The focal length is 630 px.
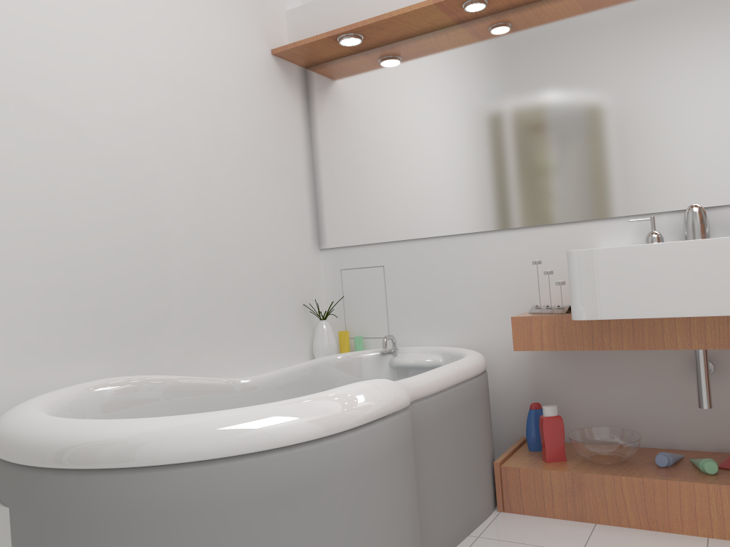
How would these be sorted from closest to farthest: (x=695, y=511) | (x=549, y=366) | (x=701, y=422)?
(x=695, y=511) < (x=701, y=422) < (x=549, y=366)

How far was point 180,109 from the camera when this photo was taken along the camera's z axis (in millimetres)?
2349

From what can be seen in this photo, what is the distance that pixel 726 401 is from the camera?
88.0 inches

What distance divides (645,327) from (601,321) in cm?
14

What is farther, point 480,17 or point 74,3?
point 480,17

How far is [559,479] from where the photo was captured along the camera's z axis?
2.19m

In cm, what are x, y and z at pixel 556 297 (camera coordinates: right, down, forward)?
(76, 10, 252)

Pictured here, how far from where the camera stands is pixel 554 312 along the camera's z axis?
7.45 feet

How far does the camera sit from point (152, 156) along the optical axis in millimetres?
2223

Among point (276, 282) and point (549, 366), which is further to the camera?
point (276, 282)

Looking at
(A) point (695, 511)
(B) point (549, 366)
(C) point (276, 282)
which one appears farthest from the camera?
(C) point (276, 282)

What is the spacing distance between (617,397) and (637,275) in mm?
748

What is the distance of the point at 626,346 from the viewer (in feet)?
6.76

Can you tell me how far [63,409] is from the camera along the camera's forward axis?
162 centimetres

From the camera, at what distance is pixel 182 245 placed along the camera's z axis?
2.31m

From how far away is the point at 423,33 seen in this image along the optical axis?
9.02 feet

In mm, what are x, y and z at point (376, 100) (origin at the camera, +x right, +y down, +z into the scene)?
(51, -794, 2891)

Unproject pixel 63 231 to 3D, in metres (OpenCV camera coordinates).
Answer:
(-0.91, -0.13, 1.91)

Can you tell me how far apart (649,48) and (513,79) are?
51cm

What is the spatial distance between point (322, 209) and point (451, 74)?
867 millimetres

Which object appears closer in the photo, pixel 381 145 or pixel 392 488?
pixel 392 488

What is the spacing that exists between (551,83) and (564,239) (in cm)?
62

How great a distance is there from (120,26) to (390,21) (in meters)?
1.05
